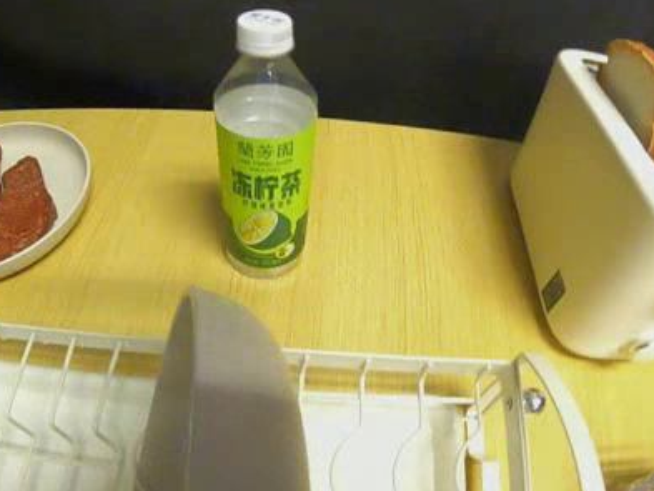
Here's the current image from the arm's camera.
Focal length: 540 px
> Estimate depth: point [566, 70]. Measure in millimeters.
about 375 mm
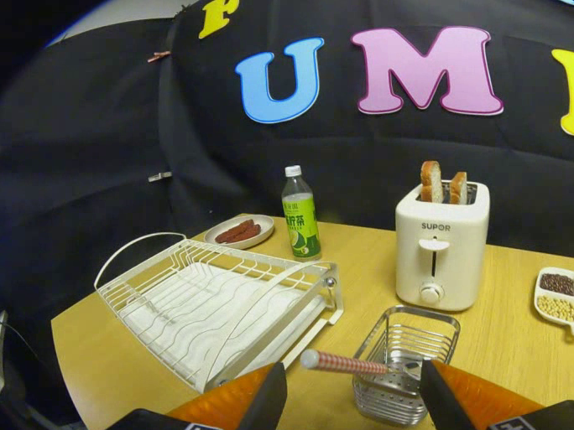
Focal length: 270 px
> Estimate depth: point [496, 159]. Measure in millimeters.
about 482 mm
